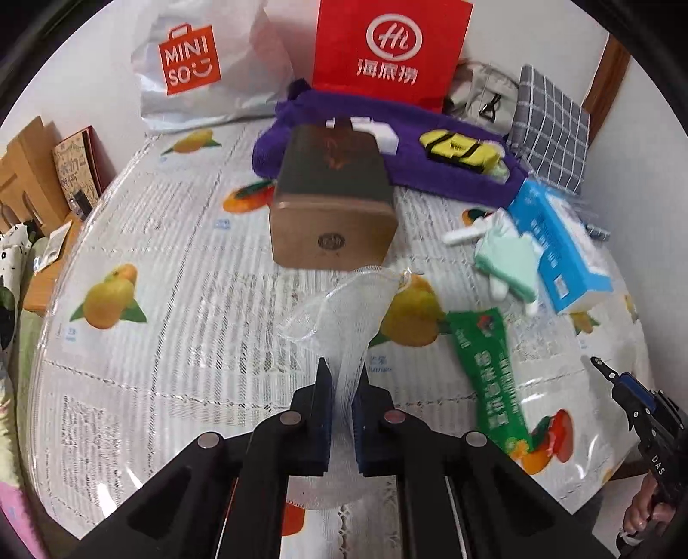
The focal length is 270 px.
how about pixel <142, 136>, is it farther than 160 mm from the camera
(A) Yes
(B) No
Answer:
A
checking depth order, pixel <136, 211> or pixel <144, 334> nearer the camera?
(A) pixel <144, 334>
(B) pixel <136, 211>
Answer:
A
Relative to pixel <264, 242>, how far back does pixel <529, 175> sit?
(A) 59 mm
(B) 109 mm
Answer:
B
